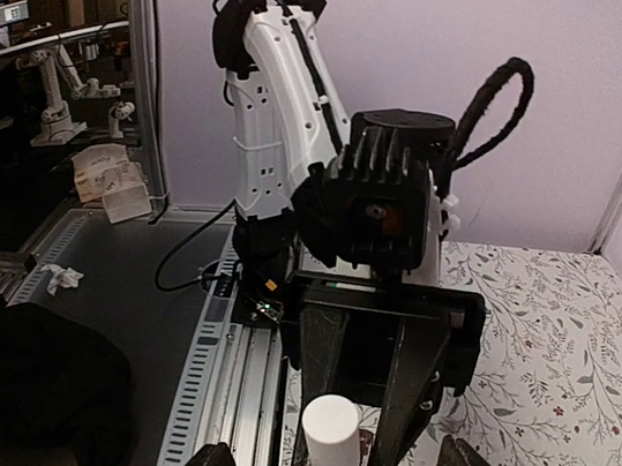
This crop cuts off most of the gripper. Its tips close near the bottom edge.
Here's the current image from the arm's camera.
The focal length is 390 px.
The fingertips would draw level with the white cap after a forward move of 0.3in.
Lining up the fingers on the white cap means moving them 0.0in left and 0.3in up.
